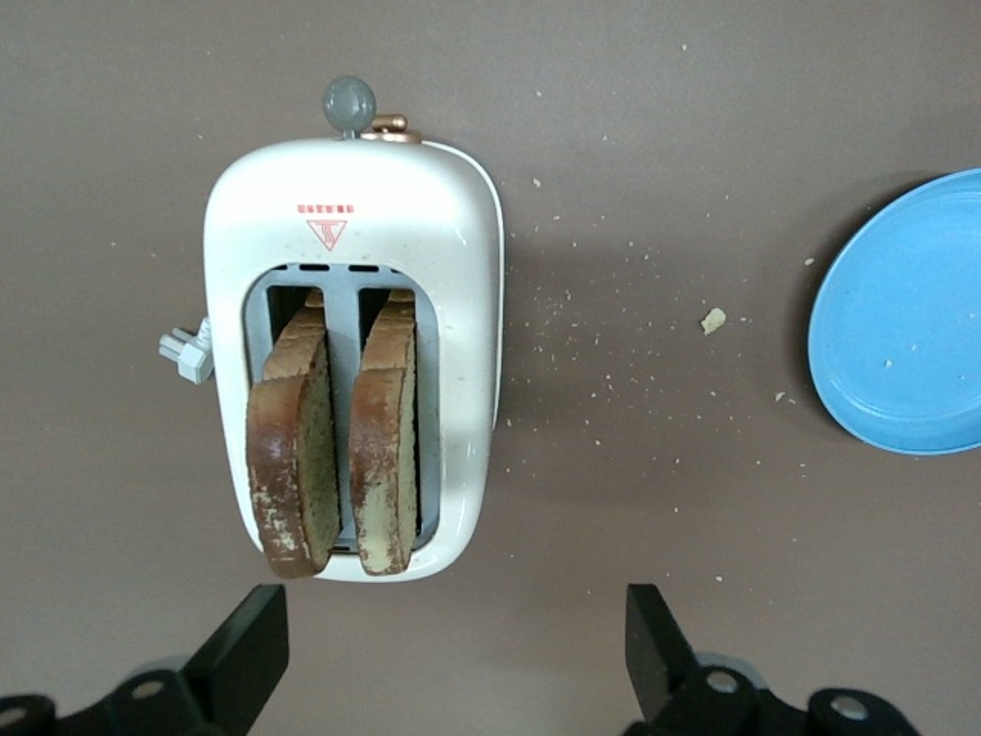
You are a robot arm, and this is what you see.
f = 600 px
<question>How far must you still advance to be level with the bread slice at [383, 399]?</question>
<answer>2.5 in</answer>
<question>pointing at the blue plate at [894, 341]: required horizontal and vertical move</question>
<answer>11.6 in right, 2.5 in up</answer>
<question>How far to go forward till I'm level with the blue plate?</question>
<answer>10.4 in</answer>
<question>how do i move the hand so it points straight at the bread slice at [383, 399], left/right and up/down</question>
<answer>1.2 in left, 1.9 in up</answer>
